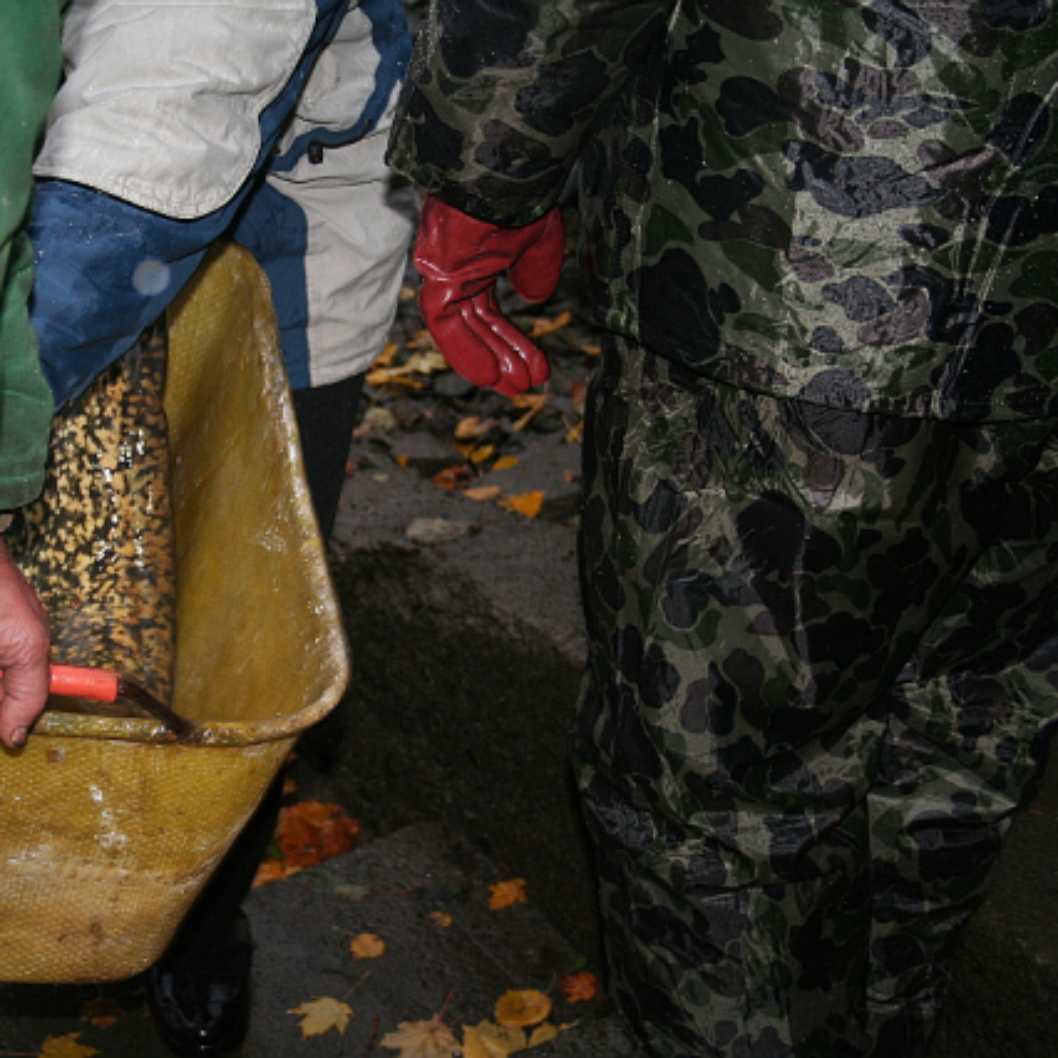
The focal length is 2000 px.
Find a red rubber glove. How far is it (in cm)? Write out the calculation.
Location: (473, 291)
Endpoints: (470, 217), (505, 393)
Span in pixels = √((505 − 470)² + (393 − 217)²) = 179 px
Actual span ≈ 14.5 cm
Distance from the camera = focal length × actual span / span in pixels = 2000 × 14.5 / 179 = 162.0 cm
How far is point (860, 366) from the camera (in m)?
1.328
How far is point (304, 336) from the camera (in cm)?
172.3
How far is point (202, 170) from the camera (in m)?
1.342
